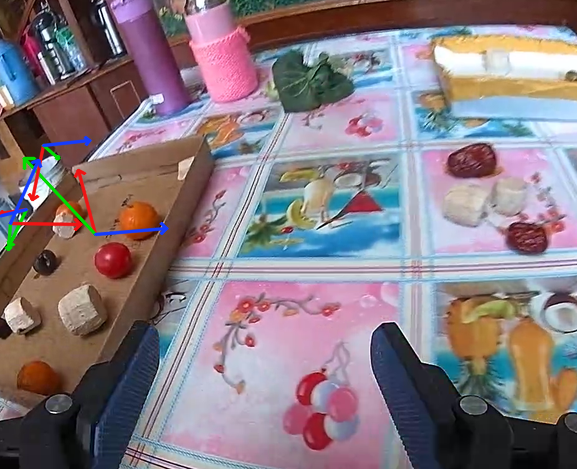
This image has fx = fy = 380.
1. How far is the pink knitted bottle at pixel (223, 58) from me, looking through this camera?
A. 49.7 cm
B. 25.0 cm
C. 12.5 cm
A.
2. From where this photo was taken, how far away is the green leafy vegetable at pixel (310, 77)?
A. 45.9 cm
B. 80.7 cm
A.
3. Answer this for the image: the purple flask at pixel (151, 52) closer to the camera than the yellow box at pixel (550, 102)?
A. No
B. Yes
A.
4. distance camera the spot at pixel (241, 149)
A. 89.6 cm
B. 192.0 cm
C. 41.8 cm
C.
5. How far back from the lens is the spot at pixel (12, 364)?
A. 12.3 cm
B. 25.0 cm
B.
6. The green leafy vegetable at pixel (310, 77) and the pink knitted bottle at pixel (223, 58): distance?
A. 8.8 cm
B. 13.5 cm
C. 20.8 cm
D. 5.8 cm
B.
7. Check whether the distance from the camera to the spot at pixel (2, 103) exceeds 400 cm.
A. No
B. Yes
A.
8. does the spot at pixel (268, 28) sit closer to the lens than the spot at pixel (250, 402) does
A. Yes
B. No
B.
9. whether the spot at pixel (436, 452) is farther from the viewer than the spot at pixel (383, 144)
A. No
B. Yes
A.
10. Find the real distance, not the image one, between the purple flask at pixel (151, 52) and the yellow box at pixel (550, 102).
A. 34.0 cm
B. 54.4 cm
B.
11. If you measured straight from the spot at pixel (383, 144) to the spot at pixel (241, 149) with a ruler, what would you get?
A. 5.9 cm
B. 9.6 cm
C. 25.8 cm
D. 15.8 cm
D.
